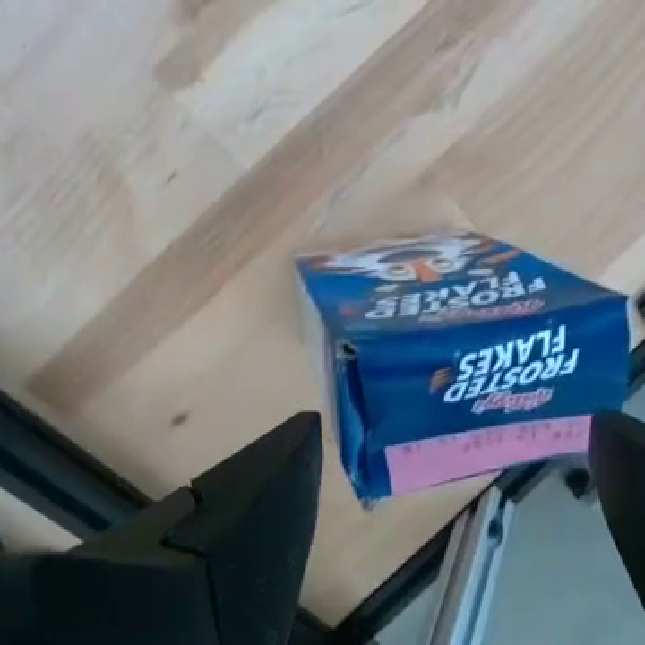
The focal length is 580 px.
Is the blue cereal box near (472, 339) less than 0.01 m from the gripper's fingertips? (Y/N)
N
